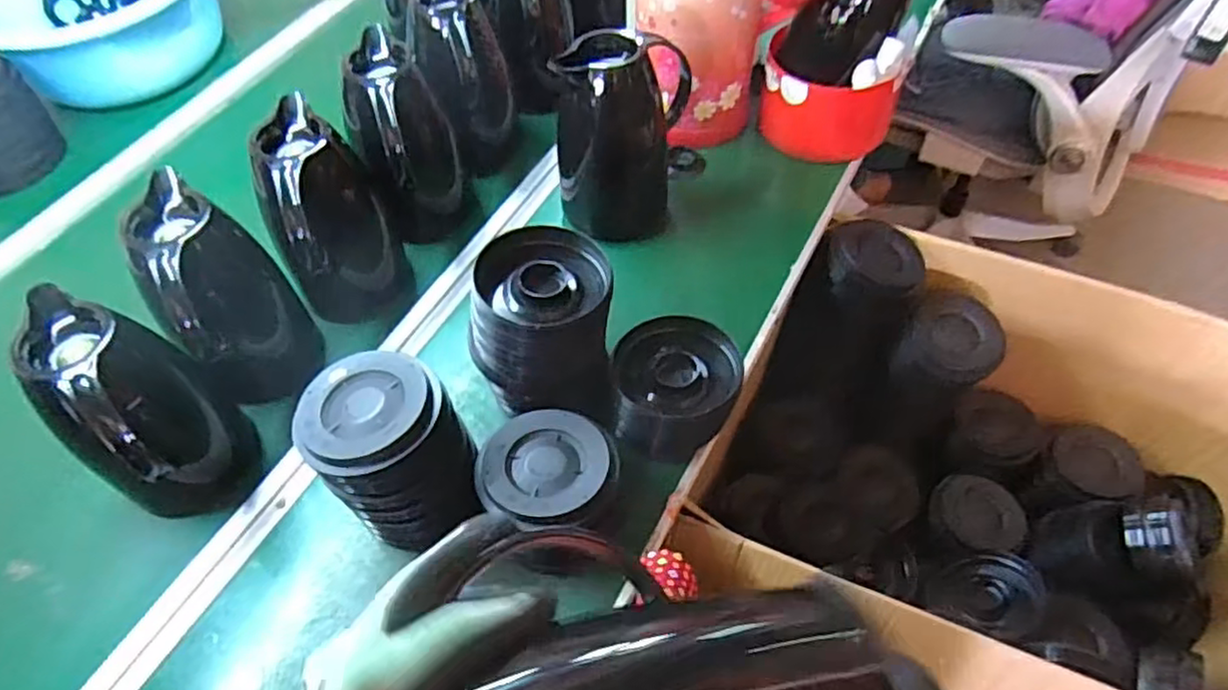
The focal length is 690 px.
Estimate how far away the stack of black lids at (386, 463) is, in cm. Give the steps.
Endpoints: (329, 365), (448, 534)
Actual size ≈ 18.3 cm
Size in pixels = √((448 - 329)² + (534 - 365)²) = 207 px
Depth = focal length × actual size / size in pixels = 690 × 18.3 / 207 = 61.0 cm
